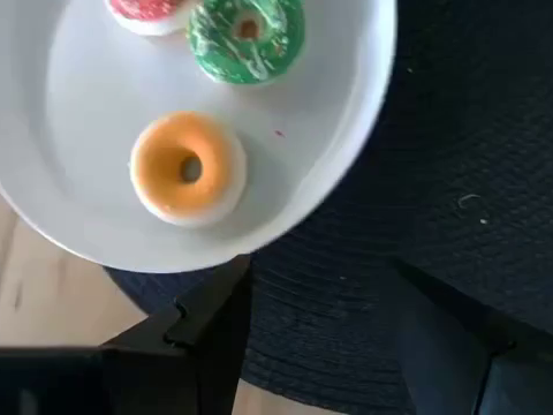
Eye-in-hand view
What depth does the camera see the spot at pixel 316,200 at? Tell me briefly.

Approximately 5.7 inches.

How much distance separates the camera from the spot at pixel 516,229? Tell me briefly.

5.8 inches from the camera.

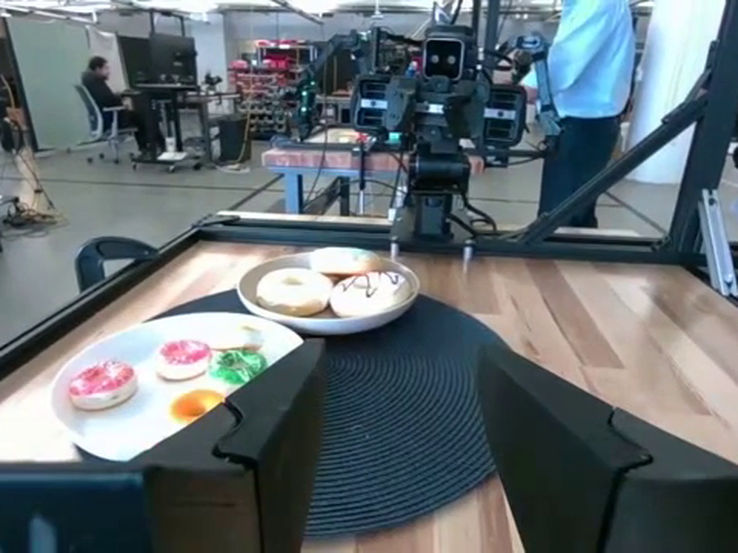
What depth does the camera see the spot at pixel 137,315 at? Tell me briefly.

Approximately 21.1 inches.

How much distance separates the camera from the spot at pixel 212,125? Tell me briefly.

188.0 inches from the camera.

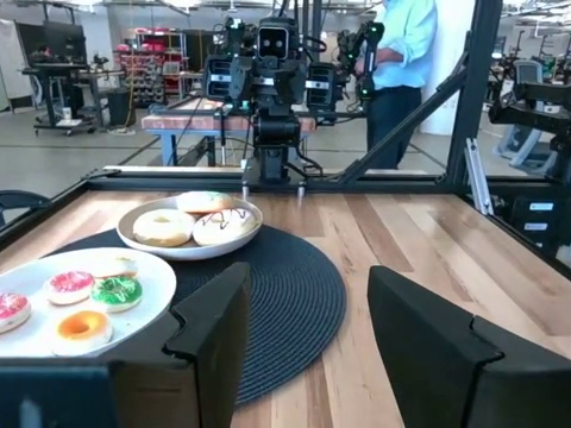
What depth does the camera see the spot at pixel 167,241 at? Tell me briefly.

Approximately 19.7 inches.

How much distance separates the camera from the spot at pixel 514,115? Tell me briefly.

35.2 inches from the camera.

